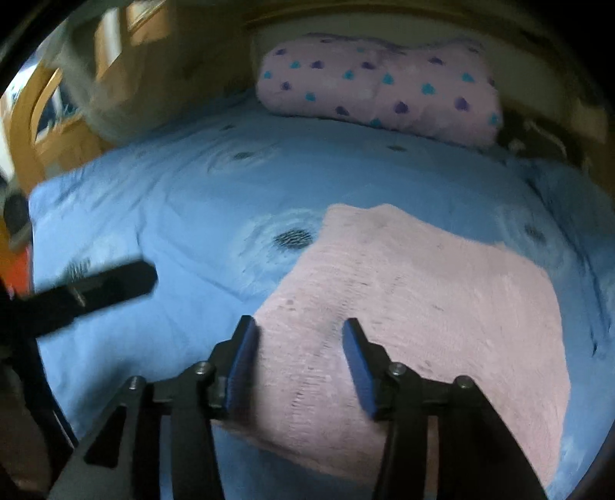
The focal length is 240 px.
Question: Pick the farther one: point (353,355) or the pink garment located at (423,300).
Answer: The pink garment located at (423,300)

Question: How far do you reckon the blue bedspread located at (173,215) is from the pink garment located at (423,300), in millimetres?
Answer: Approx. 341 millimetres

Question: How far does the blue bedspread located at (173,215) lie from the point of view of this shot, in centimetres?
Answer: Approx. 31.8 centimetres

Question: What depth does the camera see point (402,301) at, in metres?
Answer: Approx. 0.141 metres

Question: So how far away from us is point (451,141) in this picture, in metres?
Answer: Approx. 0.526 metres

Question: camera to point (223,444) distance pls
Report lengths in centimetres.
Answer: Approx. 11.7 centimetres

